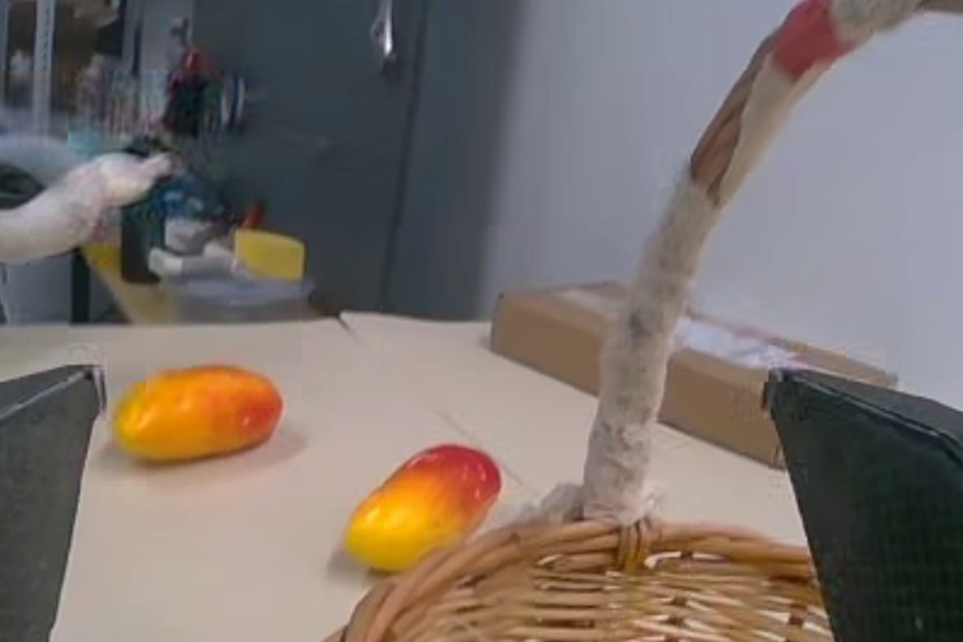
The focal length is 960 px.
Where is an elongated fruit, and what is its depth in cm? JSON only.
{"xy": [188, 414], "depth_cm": 50.1}
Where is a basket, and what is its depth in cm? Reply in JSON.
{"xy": [521, 628], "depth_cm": 28.1}
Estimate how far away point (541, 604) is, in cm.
28.2
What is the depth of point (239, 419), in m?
0.52
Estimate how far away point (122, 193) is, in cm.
53.6
